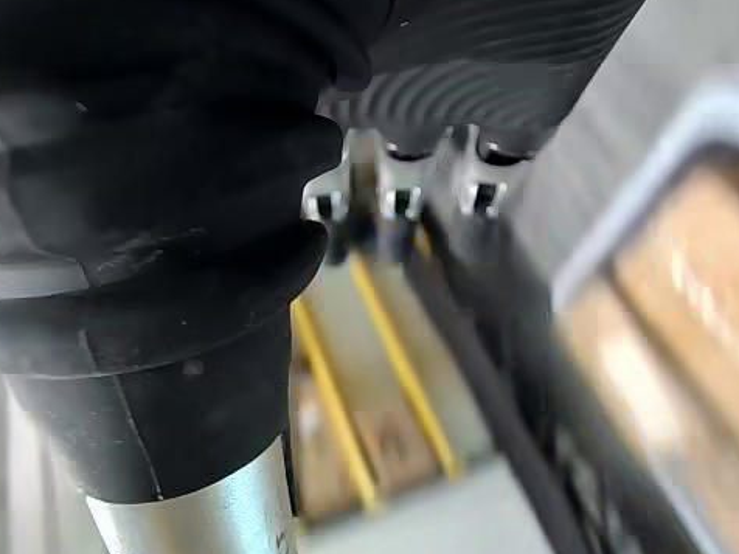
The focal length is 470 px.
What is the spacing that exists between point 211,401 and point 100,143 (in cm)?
4.2

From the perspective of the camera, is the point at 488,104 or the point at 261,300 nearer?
the point at 261,300

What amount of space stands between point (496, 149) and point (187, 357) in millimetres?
108

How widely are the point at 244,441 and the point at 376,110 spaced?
0.241 feet

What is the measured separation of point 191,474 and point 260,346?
0.027 m

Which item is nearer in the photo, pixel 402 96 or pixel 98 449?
pixel 98 449

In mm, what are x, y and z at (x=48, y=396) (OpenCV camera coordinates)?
(-44, 17, 62)

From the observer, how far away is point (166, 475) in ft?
0.249

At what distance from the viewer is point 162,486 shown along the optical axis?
76 mm

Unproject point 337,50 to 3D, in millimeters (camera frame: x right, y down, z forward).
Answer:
(-4, -29, 62)

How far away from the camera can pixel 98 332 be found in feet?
0.179

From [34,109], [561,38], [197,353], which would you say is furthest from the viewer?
[561,38]

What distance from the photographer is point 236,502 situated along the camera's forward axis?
0.279 ft

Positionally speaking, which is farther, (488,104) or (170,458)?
(488,104)

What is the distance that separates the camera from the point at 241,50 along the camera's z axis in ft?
0.172

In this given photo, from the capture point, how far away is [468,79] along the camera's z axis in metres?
0.099

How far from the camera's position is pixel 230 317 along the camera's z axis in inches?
2.45

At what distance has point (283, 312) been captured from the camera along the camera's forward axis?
0.241ft

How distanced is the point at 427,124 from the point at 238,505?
94 millimetres

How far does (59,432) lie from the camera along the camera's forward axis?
67mm

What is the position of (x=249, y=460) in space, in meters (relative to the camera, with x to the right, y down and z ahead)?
(-0.022, 0.034, 0.084)

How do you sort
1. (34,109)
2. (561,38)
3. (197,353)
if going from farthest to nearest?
(561,38) → (197,353) → (34,109)
